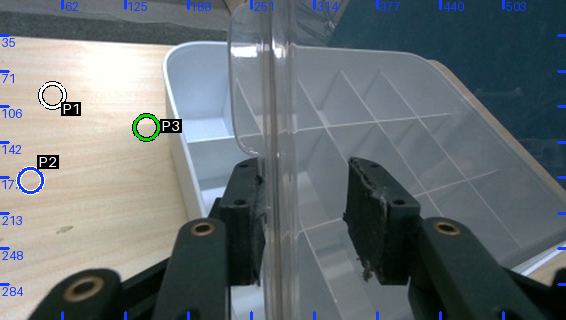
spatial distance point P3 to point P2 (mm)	90
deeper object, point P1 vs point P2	point P1
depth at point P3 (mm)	258
